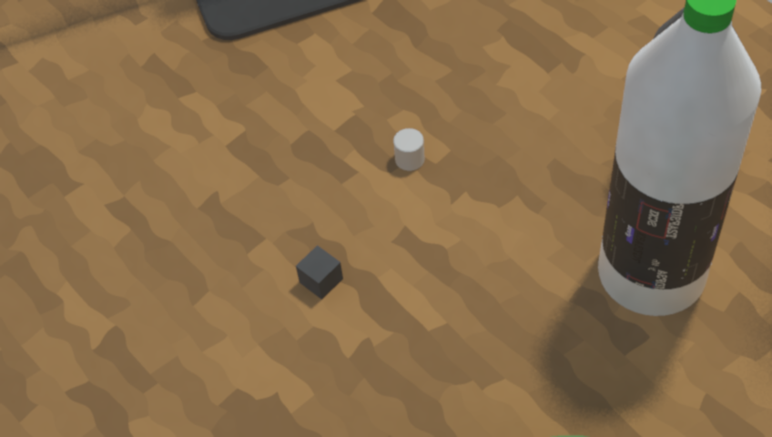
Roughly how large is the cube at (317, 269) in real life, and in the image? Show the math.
True size ≈ 3.5 cm
Opposite edges: (305, 257), (335, 287)
Apparent size = √((335 - 305)² + (287 - 257)²) = 42 px
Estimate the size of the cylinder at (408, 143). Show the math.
True size ≈ 3.6 cm
Opposite edges: (408, 128), (408, 169)
Apparent size = 169 - 128 = 41 px
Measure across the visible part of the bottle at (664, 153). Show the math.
True size ≈ 8.5 cm
Opposite edges: (615, 146), (739, 164)
Apparent size = √((739 - 615)² + (164 - 146)²) = 125 px
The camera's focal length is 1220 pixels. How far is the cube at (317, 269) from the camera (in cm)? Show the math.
Distance = focal length · true size / apparent size = 1220 · 3.5 / 42 = 101.7 cm
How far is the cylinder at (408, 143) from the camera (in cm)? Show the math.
Distance = focal length · true size / apparent size = 1220 · 3.6 / 41 = 107.1 cm
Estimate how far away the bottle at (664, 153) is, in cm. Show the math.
Distance = focal length · true size / apparent size = 1220 · 8.5 / 125 = 83.0 cm
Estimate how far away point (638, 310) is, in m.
0.978
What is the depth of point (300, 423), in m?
0.944
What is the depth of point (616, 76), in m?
1.125
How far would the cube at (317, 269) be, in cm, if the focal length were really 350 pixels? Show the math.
Distance = focal length · true size / apparent size = 350 · 3.5 / 42 = 29.2 cm
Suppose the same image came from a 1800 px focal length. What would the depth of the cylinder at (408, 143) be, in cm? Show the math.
Distance = focal length · true size / apparent size = 1800 · 3.6 / 41 = 158.0 cm
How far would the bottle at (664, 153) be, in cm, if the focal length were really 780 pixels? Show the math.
Distance = focal length · true size / apparent size = 780 · 8.5 / 125 = 53.0 cm
